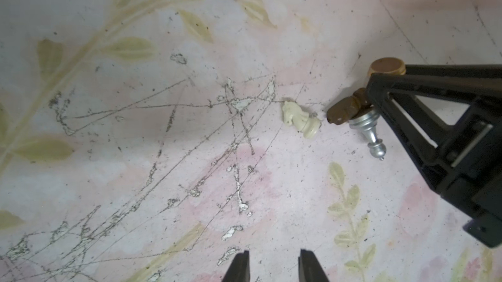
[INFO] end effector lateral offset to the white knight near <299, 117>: Right 1.9 centimeters
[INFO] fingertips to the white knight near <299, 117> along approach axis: 9.7 centimeters
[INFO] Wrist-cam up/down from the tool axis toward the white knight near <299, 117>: Up
